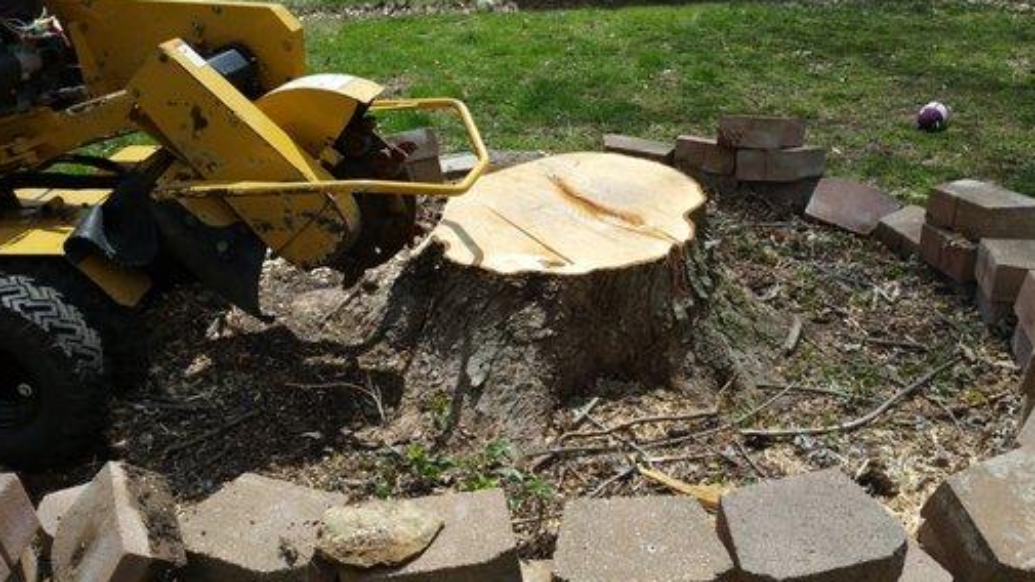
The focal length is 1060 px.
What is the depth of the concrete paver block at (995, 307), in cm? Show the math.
Endpoints: (974, 302), (1012, 302)
Actual span ≈ 15.1 cm
Span in pixels = 1012 - 974 = 38 px
Distance = focal length · actual span / span in pixels = 1060 · 15.1 / 38 = 421.2 cm
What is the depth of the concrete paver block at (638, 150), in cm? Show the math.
Endpoints: (601, 139), (673, 155)
Actual span ≈ 36.1 cm
Span in pixels = √((673 - 601)² + (155 - 139)²) = 74 px
Distance = focal length · actual span / span in pixels = 1060 · 36.1 / 74 = 517.1 cm
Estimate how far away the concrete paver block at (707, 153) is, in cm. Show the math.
Endpoints: (673, 150), (734, 160)
Actual span ≈ 30.6 cm
Span in pixels = √((734 - 673)² + (160 - 150)²) = 62 px
Distance = focal length · actual span / span in pixels = 1060 · 30.6 / 62 = 523.2 cm
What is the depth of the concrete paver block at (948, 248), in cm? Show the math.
Endpoints: (919, 242), (975, 264)
Actual span ≈ 25.3 cm
Span in pixels = √((975 - 919)² + (264 - 242)²) = 60 px
Distance = focal length · actual span / span in pixels = 1060 · 25.3 / 60 = 447.0 cm
